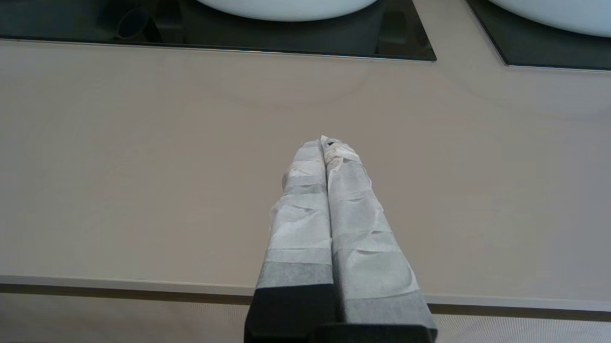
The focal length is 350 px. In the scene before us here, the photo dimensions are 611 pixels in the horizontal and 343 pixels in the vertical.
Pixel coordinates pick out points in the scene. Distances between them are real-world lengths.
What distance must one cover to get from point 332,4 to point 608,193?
0.330 m

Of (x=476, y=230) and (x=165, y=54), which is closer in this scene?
(x=476, y=230)

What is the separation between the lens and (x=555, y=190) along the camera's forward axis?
290 millimetres

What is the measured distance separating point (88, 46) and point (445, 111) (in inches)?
15.35

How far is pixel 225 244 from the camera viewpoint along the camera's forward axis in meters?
0.245

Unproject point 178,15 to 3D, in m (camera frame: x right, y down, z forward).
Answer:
(-0.157, -0.194, 0.421)

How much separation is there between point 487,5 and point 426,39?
0.137 meters

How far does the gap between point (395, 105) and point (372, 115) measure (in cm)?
2.9

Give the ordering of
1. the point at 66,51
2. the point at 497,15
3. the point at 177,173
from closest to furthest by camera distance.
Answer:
the point at 177,173 → the point at 66,51 → the point at 497,15

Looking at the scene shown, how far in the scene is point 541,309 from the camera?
236 millimetres

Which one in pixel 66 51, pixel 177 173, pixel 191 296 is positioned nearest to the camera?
pixel 191 296

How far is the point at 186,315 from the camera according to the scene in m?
0.235

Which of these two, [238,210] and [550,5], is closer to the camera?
[238,210]

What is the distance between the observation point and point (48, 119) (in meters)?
0.308

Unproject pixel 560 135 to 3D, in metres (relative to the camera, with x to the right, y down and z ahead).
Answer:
(0.240, -0.034, 0.330)

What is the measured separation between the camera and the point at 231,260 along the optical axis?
23.8 cm

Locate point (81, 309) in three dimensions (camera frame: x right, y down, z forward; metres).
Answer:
(-0.154, 0.094, 0.232)

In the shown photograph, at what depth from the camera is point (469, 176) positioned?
0.294m

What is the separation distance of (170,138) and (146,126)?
29mm

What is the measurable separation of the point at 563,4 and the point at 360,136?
0.313 meters

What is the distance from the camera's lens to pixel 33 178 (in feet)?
0.886

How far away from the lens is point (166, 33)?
39.8 cm

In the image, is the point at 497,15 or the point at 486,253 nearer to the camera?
the point at 486,253
